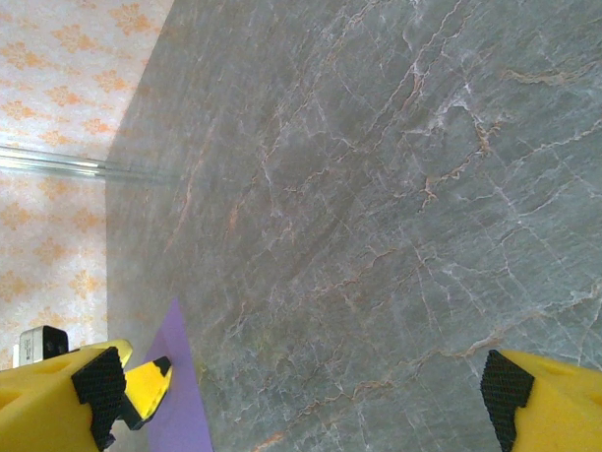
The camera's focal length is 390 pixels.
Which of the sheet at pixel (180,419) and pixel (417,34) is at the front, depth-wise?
pixel (417,34)

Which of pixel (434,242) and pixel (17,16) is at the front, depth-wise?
pixel (434,242)

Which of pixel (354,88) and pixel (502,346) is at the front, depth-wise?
pixel (502,346)

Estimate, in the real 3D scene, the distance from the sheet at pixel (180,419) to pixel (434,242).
36 cm

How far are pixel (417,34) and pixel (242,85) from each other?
18 cm

